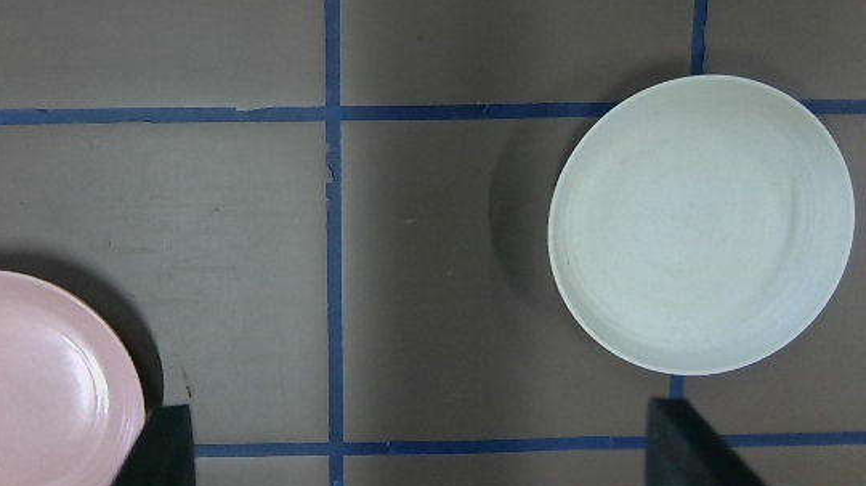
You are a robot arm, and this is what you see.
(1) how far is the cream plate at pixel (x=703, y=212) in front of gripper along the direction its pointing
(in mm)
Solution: 346
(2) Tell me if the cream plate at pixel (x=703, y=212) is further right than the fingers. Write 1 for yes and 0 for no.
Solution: 1
